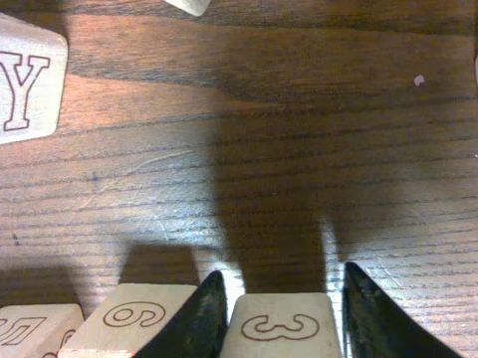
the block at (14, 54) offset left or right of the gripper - Left: 0.062m
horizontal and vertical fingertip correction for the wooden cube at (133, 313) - Left: 0.042m and down: 0.006m
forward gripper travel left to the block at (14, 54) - 0.009m
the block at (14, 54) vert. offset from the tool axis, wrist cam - Up: 0.066m
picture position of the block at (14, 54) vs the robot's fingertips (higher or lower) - Higher
